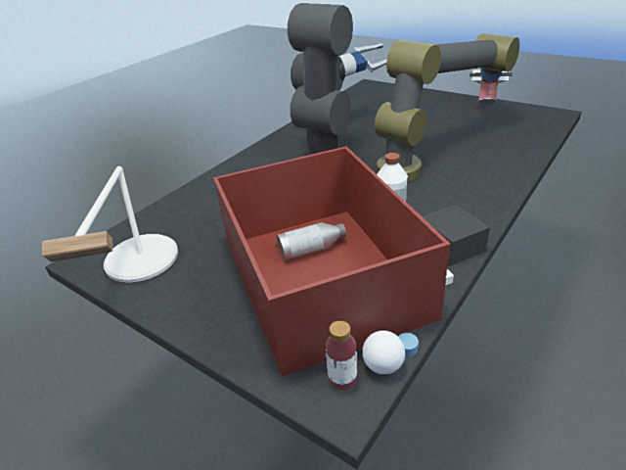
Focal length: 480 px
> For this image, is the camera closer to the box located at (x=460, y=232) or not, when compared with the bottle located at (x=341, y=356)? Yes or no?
No
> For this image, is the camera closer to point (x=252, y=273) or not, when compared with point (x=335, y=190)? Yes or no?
Yes
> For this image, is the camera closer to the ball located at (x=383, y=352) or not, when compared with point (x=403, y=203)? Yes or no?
Yes
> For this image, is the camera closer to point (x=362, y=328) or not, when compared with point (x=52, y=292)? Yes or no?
Yes
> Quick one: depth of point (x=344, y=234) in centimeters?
~103.6 centimeters
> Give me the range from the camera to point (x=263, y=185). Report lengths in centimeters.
~103.5 centimeters
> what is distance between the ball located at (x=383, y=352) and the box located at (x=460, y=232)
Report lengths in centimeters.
~34.6 centimeters
